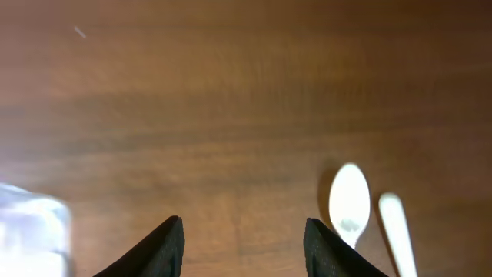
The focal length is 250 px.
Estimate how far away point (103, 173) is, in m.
0.213
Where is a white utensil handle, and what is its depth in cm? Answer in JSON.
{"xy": [392, 211], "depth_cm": 22.9}
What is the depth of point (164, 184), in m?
0.217
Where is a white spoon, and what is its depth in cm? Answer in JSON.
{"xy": [349, 207], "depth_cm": 22.0}
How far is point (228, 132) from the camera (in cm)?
23.8
